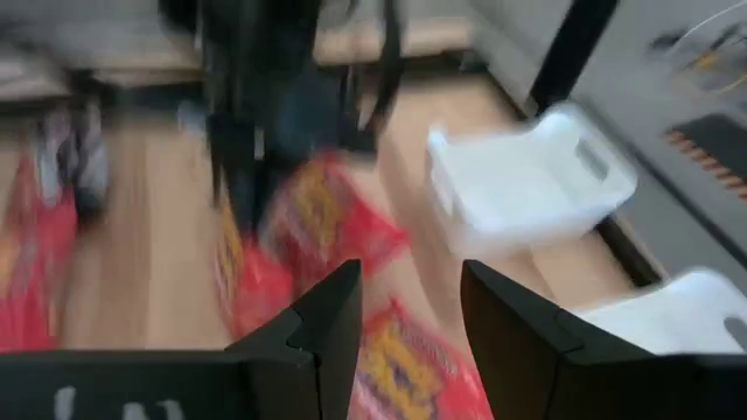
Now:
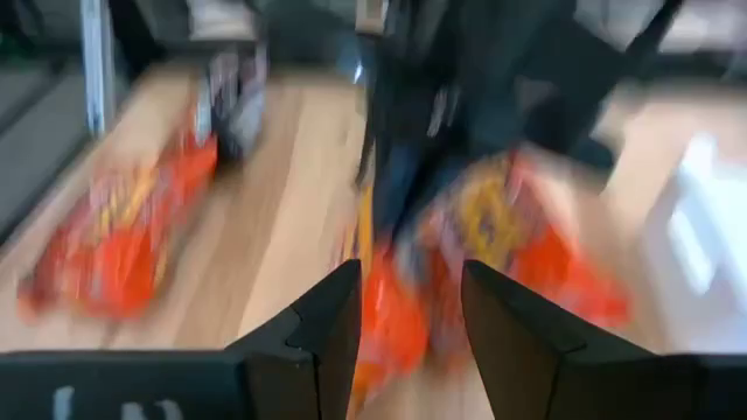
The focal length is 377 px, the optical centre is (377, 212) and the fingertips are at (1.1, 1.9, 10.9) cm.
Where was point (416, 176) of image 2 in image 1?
[255, 186]
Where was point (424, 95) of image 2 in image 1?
[246, 134]
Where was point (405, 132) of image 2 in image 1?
[240, 161]
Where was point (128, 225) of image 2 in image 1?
[5, 294]
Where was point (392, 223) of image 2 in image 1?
[250, 221]
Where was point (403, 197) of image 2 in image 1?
[251, 202]
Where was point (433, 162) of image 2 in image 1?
[265, 175]
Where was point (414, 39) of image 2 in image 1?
[232, 103]
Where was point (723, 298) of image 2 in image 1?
[458, 219]
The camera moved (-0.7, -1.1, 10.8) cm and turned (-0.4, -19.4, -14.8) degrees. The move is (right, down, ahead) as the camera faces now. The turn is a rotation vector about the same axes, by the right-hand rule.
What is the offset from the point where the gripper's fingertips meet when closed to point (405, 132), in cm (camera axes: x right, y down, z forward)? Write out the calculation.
In image 1: (240, 161)
Lens distortion: small, but the parallax is too slight for a reliable depth
Estimated depth ≈ 17.4 cm
Right of the camera = (x - centre x) * depth / focal length = (405 - 377) * 17.4 / 377 = 1.3 cm
Down from the camera = (y - centre y) * depth / focal length = (132 - 212) * 17.4 / 377 = -3.7 cm
From the fingertips = (right, down, depth) - fingertips = (1.3, -3.7, 17.4) - (1.1, 1.9, 10.9) = (0.2, -5.6, 6.5) cm
Between the fingers? no
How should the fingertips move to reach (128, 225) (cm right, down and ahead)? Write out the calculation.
In image 1: (5, 294)
Lens distortion: small
Corrected for the turn = (5, 294) rotated by (0.4, 19.4, 14.8) degrees = (193, 211)
Disparity in x = 193 - 128 = 65 px
Pixels from centre = 193 - 377 = -184 px
Depth = (focal length * move right - pixels from centre * move ahead) / disparity = (377 * (-0.7) - (-184) * 10.8) / 65 = (-263.9 - (-1987.2)) / 65 = 1723.3 / 65 = 26.5 cm
Right of the camera ≈ -17.7 cm
Down from the camera ≈ 0.9 cm
From the fingertips = (right, down, depth) - fingertips = (-17.7, 0.9, 26.5) - (1.1, 1.9, 10.9) = (-18.8, -1.0, 15.6) cm
Between the fingers? no
